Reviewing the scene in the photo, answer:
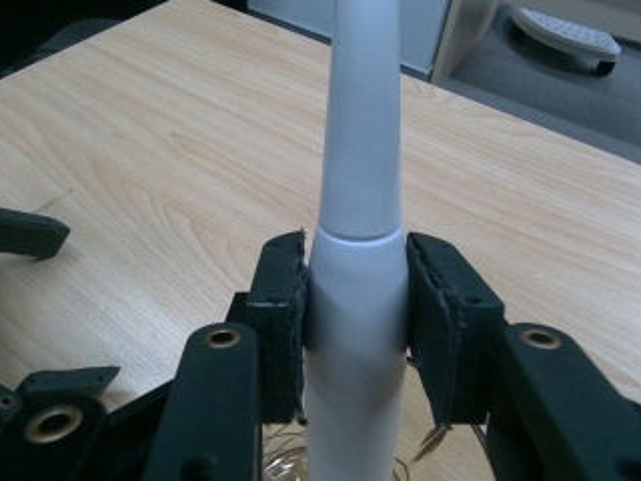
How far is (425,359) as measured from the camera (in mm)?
87

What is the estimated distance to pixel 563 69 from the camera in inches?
58.75

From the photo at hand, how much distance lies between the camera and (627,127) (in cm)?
130.3

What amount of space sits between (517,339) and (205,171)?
262 millimetres

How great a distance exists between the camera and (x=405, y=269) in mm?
91

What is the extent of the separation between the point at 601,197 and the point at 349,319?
0.292 metres

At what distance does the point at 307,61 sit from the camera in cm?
39.1

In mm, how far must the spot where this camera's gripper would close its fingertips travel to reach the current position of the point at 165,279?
163

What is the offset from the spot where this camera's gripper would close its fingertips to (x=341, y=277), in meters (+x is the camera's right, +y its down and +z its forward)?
(-0.004, 0.001, -0.027)

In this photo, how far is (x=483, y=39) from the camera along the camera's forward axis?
1588 millimetres

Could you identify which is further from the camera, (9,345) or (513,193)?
(513,193)

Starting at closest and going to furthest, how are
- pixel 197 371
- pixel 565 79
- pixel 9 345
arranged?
1. pixel 197 371
2. pixel 9 345
3. pixel 565 79

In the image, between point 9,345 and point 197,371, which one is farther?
point 9,345

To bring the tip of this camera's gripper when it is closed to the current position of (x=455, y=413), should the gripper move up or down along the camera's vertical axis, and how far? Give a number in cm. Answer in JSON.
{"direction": "down", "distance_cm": 2.5}

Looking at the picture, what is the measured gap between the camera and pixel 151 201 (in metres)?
0.278

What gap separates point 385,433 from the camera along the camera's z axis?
0.345ft

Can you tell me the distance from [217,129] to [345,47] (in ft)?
0.878

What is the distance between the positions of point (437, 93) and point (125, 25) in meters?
0.303

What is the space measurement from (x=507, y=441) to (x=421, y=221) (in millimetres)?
220

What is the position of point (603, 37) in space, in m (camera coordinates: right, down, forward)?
(0.946, -0.679, 1.447)

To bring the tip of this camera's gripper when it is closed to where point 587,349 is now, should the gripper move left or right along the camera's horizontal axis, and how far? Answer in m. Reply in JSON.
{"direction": "right", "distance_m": 0.134}

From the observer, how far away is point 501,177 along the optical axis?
1.019ft

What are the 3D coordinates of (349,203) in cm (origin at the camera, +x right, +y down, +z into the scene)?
(0.5, -0.7, 8.2)

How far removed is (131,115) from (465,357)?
32.9 cm

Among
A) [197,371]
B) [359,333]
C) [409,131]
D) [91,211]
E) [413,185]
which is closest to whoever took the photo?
[197,371]

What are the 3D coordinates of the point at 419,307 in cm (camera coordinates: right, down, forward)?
(2.0, 1.4, 9.0)

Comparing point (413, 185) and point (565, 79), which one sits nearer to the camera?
point (413, 185)
